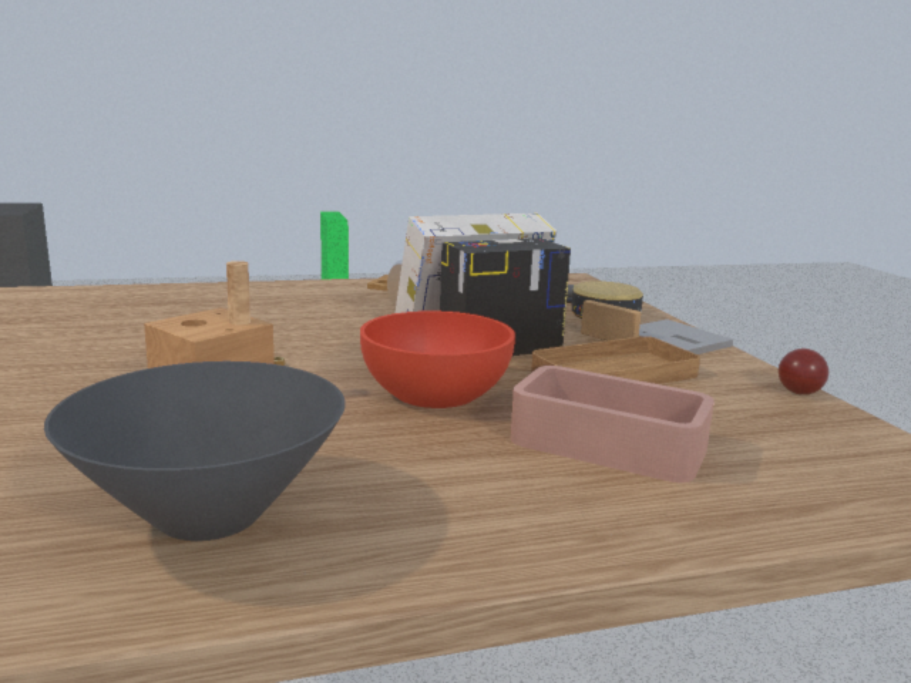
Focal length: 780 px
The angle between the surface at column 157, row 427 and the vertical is 37°.
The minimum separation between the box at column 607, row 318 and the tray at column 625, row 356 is 21 millimetres.
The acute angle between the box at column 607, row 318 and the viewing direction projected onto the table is 48°.
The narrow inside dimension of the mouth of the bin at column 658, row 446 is 64 millimetres.
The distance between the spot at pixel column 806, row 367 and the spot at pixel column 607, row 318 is 222 millimetres.
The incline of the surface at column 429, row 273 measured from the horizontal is 72°.
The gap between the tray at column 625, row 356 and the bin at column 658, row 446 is 46 millimetres.
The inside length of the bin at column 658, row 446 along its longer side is 124 millimetres.
